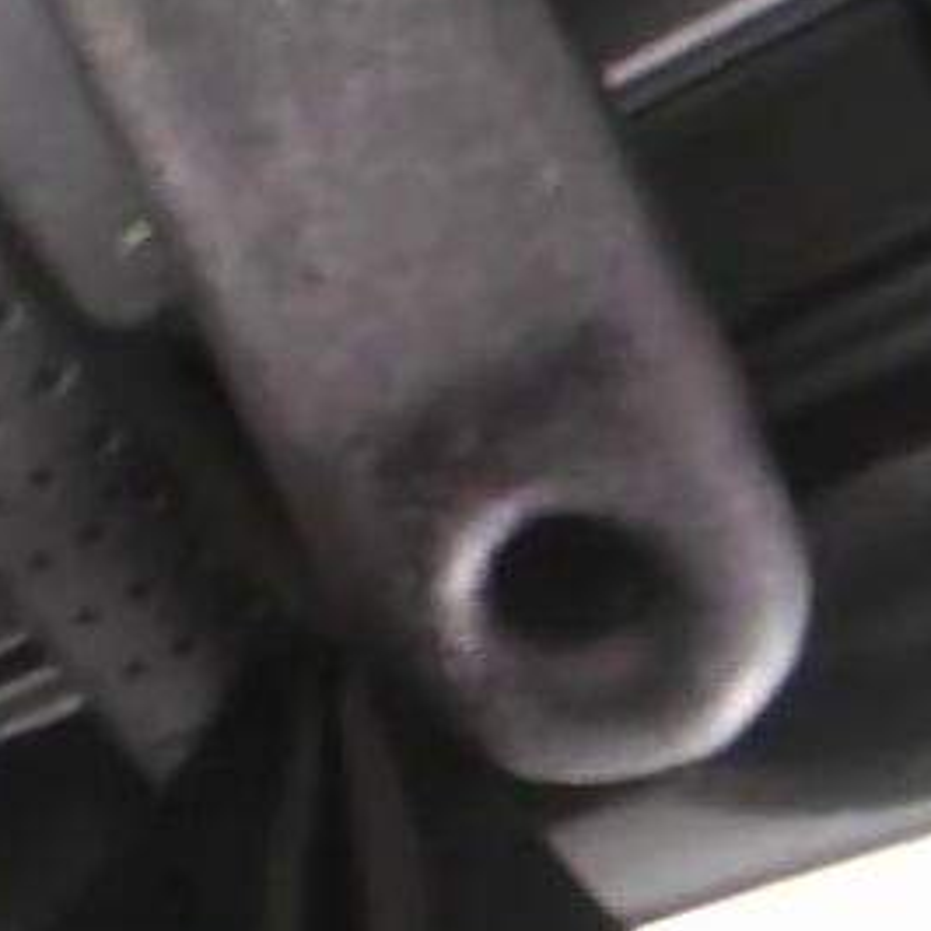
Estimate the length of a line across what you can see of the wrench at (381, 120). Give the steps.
Physical size: about 2.3 cm
Endpoints: (165, 222), (561, 37)
Apparent size = sqrt((561 - 165)^2 + (222 - 37)^2) = 437 px
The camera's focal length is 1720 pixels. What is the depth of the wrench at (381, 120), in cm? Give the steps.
Distance from the camera = focal length * physical size / apparent size = 1720 * 2.3 / 437 = 9.1 cm
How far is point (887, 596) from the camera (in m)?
0.119
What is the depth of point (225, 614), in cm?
12.7
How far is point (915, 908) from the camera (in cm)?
16.0
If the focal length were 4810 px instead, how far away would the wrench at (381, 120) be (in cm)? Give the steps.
Distance from the camera = focal length * physical size / apparent size = 4810 * 2.3 / 437 = 25.3 cm
